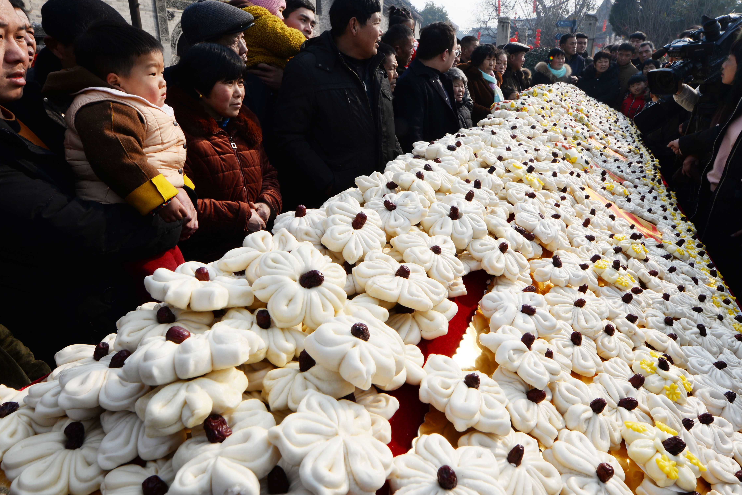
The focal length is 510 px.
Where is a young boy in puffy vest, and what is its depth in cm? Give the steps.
Position in the image: (127, 131)
Opposite edges: (100, 22), (163, 266)
Size in pixels = √((163 − 100)² + (266 − 22)²) = 252 px
Actual size ≈ 61.4 cm
Distance = focal length × actual size / size in pixels = 510 × 61.4 / 252 = 124.3 cm
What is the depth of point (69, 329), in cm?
118.0
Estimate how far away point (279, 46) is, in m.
2.17
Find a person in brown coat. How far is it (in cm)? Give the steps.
Position in the image: (222, 152)
Opposite edges: (206, 43), (235, 245)
Size in pixels = √((235 − 206)² + (245 − 43)²) = 204 px
Actual size ≈ 62.8 cm
Distance = focal length × actual size / size in pixels = 510 × 62.8 / 204 = 157.0 cm
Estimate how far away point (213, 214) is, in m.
1.53
